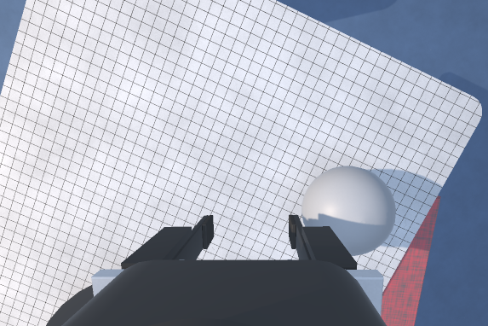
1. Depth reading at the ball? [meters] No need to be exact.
0.17 m.
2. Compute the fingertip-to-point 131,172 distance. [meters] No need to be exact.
0.13 m.
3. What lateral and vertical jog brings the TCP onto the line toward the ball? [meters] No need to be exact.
Right by 0.06 m; up by 0.01 m.
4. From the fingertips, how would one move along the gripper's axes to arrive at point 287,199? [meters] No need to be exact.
Right by 0.03 m; up by 0.00 m; forward by 0.07 m.
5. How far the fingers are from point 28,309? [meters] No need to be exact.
0.25 m.
